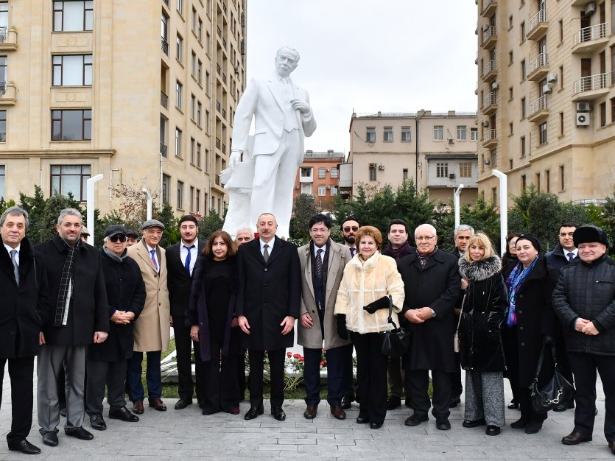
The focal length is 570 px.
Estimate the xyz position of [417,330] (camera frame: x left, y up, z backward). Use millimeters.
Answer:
(-1034, -943, -5418)

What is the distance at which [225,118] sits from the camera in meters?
49.0

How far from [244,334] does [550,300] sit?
287 centimetres

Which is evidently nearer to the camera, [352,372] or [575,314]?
[575,314]

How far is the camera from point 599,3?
33.1 m

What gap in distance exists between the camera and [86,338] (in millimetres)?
4940

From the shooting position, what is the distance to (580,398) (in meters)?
5.04

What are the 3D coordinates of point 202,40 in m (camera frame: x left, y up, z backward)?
(7.43, 13.42, -39.89)

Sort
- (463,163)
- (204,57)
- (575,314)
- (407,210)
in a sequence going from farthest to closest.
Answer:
(463,163) > (204,57) > (407,210) > (575,314)

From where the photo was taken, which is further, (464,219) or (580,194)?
(580,194)

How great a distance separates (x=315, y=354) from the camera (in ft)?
18.6

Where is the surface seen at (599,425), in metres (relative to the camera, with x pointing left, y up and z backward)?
(-2.79, -1.87, -5.56)

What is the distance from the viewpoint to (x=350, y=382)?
5.89 metres

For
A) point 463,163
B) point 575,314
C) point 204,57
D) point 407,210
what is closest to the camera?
point 575,314

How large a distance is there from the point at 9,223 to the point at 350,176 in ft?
211

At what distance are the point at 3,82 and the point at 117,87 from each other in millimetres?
6577

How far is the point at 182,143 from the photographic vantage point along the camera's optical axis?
35.5 meters

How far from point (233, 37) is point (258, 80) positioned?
46518 millimetres

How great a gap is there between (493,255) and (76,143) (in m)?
28.8

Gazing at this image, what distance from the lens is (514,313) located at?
542 centimetres

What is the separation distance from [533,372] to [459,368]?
1405 mm

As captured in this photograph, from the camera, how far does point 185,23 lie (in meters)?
35.2

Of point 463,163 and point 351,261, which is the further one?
point 463,163
